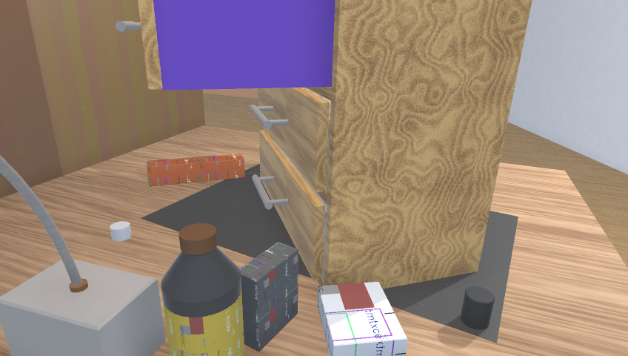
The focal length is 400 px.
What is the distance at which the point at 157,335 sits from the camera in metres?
0.398

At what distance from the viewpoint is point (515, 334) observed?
0.438 metres

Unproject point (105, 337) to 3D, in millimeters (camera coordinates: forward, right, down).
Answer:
(329, -171, 130)

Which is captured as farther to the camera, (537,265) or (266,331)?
(537,265)

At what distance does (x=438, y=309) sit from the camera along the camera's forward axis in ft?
1.548

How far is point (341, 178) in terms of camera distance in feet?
1.419

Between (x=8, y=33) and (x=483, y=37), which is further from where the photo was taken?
(x=8, y=33)

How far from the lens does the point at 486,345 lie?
42.0cm

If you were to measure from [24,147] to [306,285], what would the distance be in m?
0.624

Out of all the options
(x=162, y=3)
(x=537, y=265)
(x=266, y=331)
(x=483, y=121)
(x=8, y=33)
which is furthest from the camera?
(x=8, y=33)

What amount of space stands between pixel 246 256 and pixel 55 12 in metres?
0.627

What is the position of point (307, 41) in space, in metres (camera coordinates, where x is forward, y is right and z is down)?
(0.392, -0.006, -0.133)

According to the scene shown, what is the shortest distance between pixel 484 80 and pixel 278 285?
315 millimetres

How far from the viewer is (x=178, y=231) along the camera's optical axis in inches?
24.90

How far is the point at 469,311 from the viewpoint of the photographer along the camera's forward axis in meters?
0.439

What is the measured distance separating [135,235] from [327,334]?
36.3 cm

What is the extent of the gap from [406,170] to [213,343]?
0.875 ft

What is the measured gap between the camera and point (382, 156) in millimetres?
438

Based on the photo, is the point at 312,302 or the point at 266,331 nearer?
the point at 266,331

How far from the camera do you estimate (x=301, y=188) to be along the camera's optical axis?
50.9 cm

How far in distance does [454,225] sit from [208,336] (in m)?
0.324

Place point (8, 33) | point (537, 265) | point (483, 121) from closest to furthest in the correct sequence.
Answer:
point (483, 121)
point (537, 265)
point (8, 33)

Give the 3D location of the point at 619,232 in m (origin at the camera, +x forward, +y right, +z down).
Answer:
(2.126, 1.621, 0.289)
